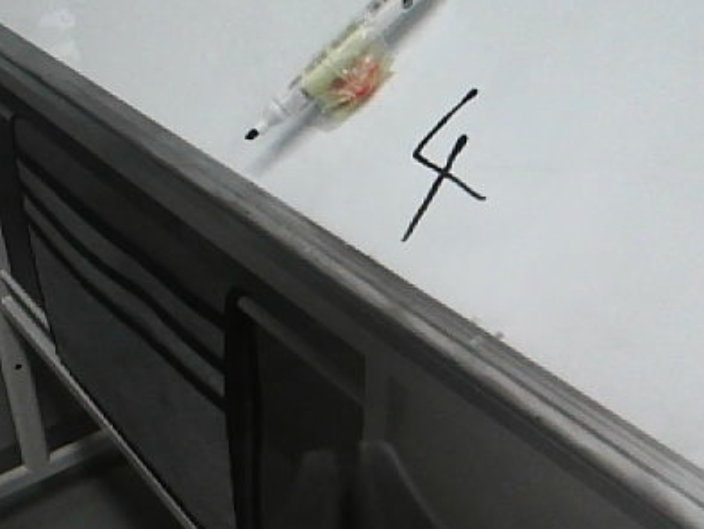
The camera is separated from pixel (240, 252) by 50.1 cm.
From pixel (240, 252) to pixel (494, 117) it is 17.3 cm.
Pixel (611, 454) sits 30.9 cm from the camera.
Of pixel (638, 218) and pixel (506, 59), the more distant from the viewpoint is pixel (506, 59).
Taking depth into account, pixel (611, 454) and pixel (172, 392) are 50.8 cm apart.
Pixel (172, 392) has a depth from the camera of 75.1 cm.
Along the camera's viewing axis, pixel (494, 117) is 40.4 cm out.
